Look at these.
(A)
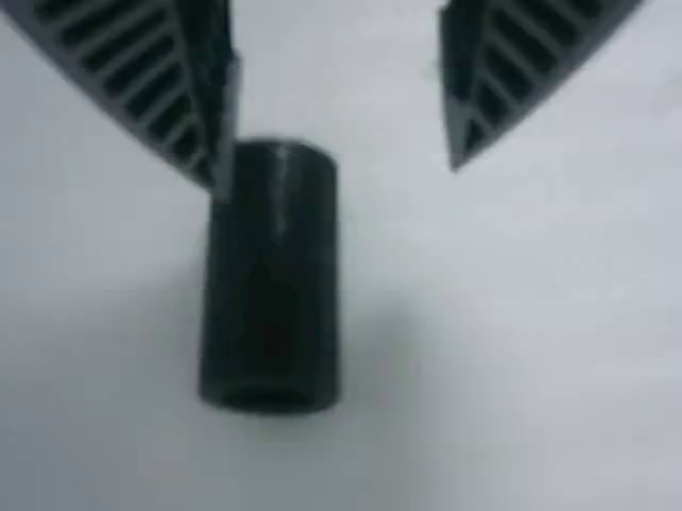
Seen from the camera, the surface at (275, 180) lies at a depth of 126 mm.
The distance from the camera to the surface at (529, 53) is 68 mm.
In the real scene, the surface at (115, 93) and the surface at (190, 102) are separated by 12 mm, point to point.
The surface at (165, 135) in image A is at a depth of 79 mm.
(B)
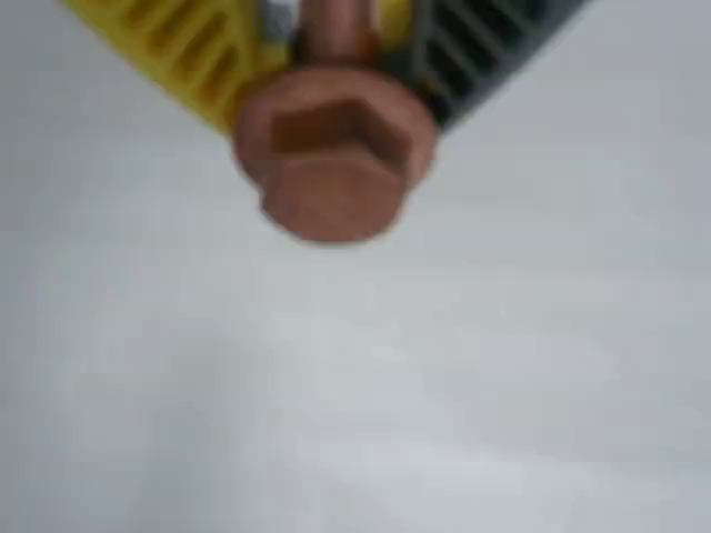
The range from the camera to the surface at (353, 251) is 237 mm.
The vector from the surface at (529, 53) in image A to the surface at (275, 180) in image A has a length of 74 mm.
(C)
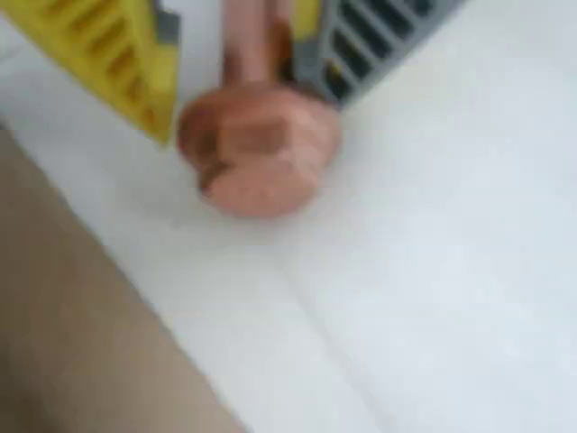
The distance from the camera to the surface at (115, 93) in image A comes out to 68 mm.
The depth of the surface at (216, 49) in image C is 126 mm.
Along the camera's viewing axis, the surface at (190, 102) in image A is 76 mm out.
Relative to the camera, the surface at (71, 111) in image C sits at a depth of 120 mm.
